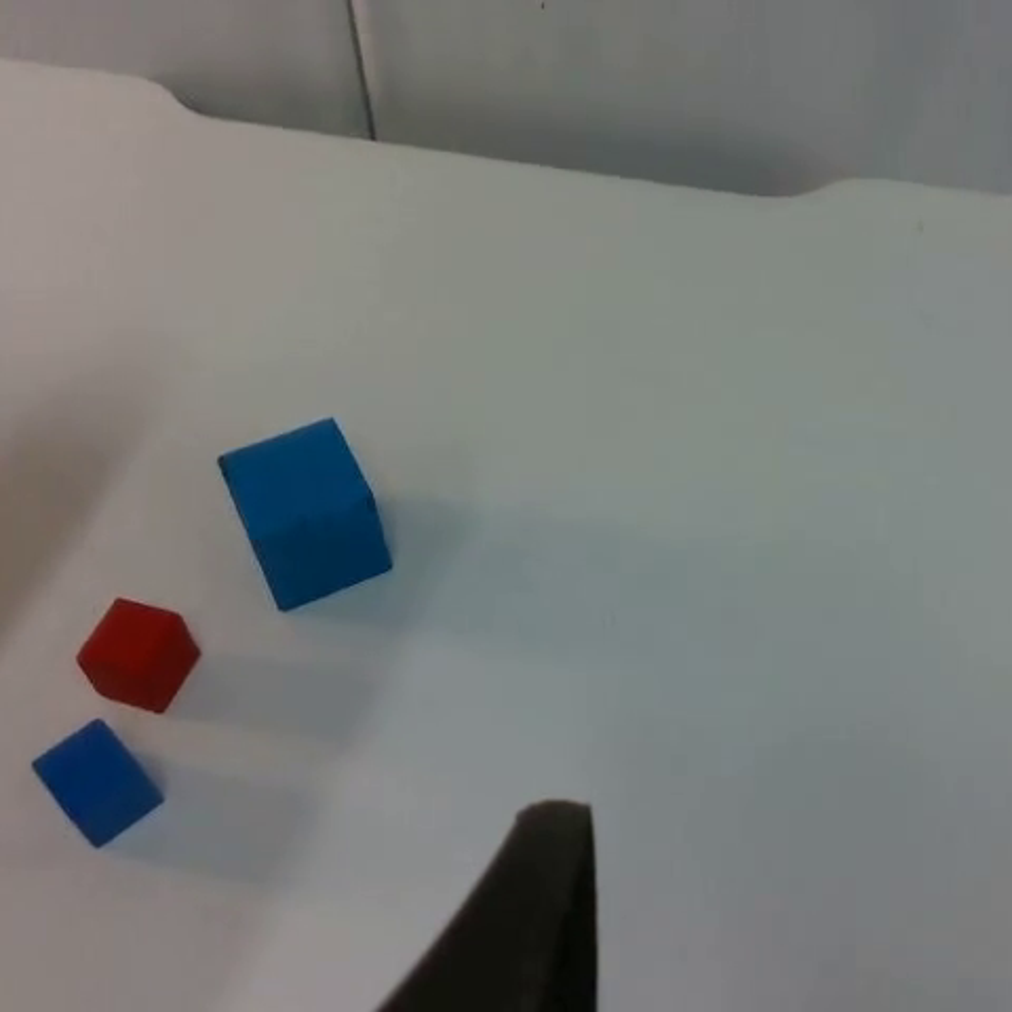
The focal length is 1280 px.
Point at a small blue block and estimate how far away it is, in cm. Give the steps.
Pixel: (95, 783)
Opposite edges: (66, 739), (130, 825)
Span in pixels = √((130 - 66)² + (825 - 739)²) = 107 px
True span ≈ 3.9 cm
Depth = focal length × true span / span in pixels = 1280 × 3.9 / 107 = 46.7 cm
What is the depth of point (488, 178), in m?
0.715
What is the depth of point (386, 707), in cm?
50.8
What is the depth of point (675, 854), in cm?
47.4
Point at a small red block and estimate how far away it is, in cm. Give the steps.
Pixel: (140, 652)
Opposite edges: (110, 699), (168, 610)
Span in pixels = √((168 - 110)² + (699 - 610)²) = 106 px
True span ≈ 4.1 cm
Depth = focal length × true span / span in pixels = 1280 × 4.1 / 106 = 49.5 cm
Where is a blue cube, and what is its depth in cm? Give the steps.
Pixel: (306, 513)
Opposite edges: (278, 436), (340, 591)
Span in pixels = √((340 - 278)² + (591 - 436)²) = 167 px
True span ≈ 6.8 cm
Depth = focal length × true span / span in pixels = 1280 × 6.8 / 167 = 52.1 cm
